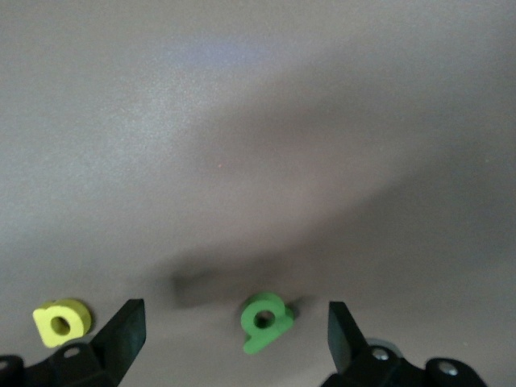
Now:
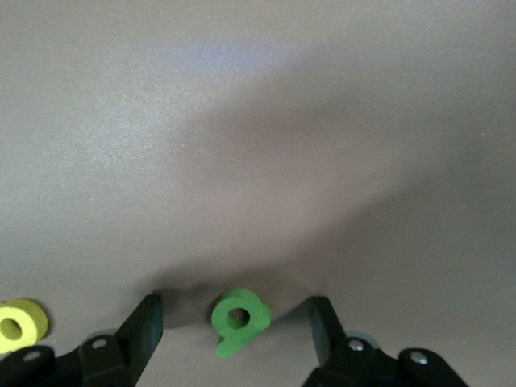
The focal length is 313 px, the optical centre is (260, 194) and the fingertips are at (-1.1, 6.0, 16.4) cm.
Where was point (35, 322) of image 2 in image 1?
[82, 319]
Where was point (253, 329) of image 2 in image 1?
[278, 329]
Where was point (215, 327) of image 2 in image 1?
[243, 327]
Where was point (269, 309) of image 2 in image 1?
[291, 310]
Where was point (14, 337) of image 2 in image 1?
[62, 333]
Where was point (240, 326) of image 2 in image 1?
[266, 326]
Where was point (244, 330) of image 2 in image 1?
[270, 330]
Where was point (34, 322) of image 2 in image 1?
[80, 319]
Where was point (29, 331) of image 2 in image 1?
[76, 327]
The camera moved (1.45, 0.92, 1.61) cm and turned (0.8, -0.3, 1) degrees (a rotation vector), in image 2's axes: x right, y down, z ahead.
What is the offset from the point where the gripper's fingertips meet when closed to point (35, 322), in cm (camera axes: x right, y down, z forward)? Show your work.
In image 1: (82, 319)
Lens distortion: small
Corrected for the turn = (82, 319) rotated by (-0.8, 0.3, -1) degrees = (85, 327)
Shift in x = 85 - 35 = 50 px
Pixels from centre = 85 - 260 = -175 px
Depth = (focal length · move right - pixels from centre · move ahead) / shift = (313 · 1.45 - (-175) · 1.61) / 50 = (453.85 - (-281.75)) / 50 = 735.6 / 50 = 14.7 cm
Right of the camera ≈ -10.7 cm
Down from the camera ≈ 6.1 cm
Offset = (right, down, depth) - fingertips = (-10.7, 6.1, 14.7) - (-1.1, 6.0, 16.4) = (-9.6, 0.1, -1.7) cm
Would closing now pinch that exact spot? no
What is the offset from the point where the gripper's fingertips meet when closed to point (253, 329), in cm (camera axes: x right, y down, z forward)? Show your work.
In image 1: (278, 329)
Lens distortion: small
Corrected for the turn = (278, 329) rotated by (-0.8, 0.3, -1) degrees = (282, 334)
Shift in x = 282 - 253 = 29 px
Pixels from centre = 282 - 260 = 22 px
Depth = (focal length · move right - pixels from centre · move ahead) / shift = (313 · 1.45 - 22 · 1.61) / 29 = (453.85 - 35.42) / 29 = 418.43 / 29 = 14.4 cm
Right of the camera = (x - centre x) · depth / focal length = (253 - 260) · 14.4 / 313 = -0.3 cm
Down from the camera = (y - centre y) · depth / focal length = (329 - 194) · 14.4 / 313 = 6.2 cm
Offset = (right, down, depth) - fingertips = (-0.3, 6.2, 14.4) - (-1.1, 6.0, 16.4) = (0.8, 0.2, -2.0) cm
Would closing now pinch that exact spot? yes
